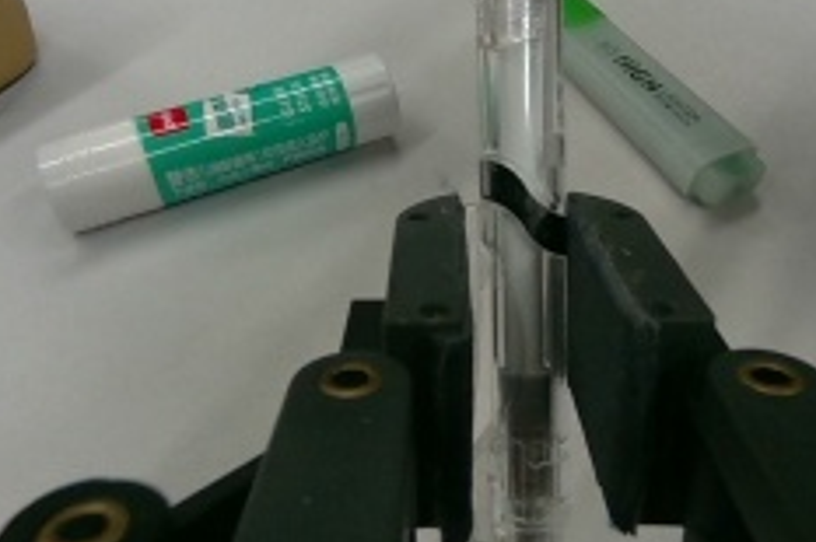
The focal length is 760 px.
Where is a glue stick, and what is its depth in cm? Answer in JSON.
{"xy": [155, 162], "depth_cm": 19.9}
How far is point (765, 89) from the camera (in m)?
0.259
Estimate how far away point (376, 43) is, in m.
0.272
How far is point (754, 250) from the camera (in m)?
0.210
